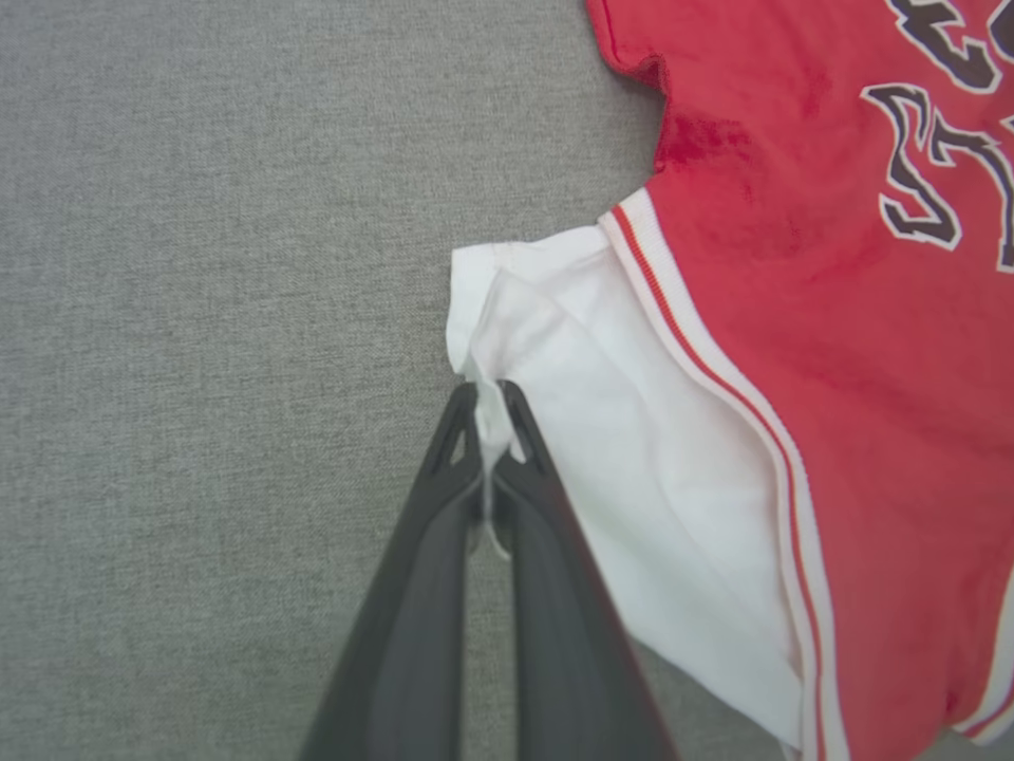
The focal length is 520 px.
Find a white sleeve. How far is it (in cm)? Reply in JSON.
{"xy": [657, 466], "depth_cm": 14.2}
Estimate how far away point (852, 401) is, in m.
0.150
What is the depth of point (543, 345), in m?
0.144
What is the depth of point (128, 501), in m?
0.134
